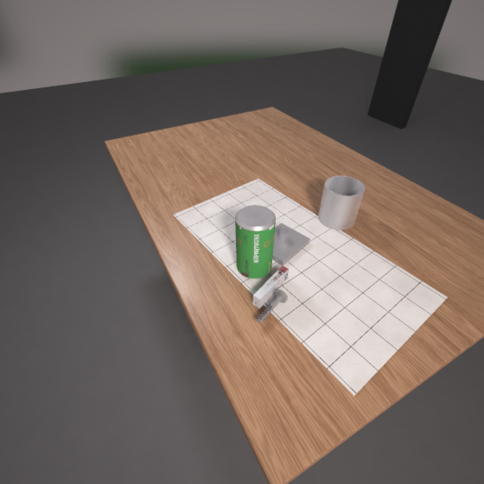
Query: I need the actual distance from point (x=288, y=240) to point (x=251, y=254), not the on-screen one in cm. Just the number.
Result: 13.1
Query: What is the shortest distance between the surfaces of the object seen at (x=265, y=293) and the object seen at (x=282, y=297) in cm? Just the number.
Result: 0.5
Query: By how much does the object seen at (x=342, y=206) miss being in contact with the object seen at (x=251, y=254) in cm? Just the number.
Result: 16.5
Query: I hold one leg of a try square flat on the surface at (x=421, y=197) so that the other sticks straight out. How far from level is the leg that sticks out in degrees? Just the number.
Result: 90
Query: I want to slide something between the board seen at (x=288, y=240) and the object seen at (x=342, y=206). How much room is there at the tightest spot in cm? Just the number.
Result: 6.8
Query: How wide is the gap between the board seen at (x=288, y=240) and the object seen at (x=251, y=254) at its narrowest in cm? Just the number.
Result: 0.5
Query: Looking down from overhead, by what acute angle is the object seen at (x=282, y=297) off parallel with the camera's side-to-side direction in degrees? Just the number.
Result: 50
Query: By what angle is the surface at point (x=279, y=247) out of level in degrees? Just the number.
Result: 0
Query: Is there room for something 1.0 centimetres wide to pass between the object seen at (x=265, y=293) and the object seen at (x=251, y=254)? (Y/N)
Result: Y
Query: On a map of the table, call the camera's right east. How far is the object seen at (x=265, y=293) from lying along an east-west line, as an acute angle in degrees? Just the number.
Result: 51
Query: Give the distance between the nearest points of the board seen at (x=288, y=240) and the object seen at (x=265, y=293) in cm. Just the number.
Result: 2.2
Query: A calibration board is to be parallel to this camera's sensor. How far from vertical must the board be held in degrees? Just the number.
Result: 43
